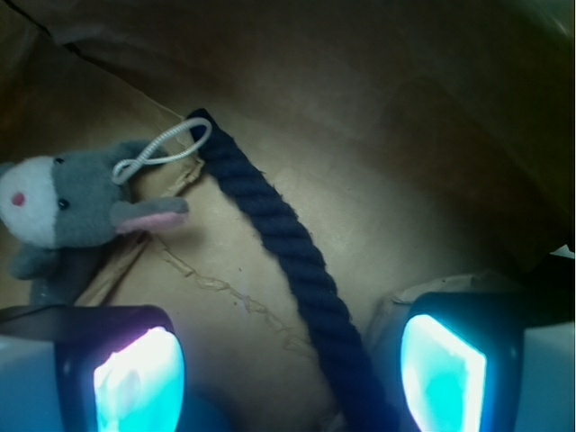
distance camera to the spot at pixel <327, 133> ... 4.9 inches
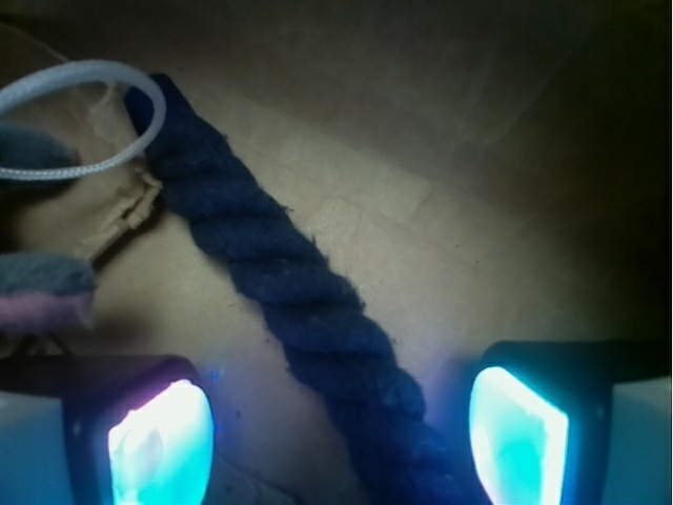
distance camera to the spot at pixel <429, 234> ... 2.9 inches
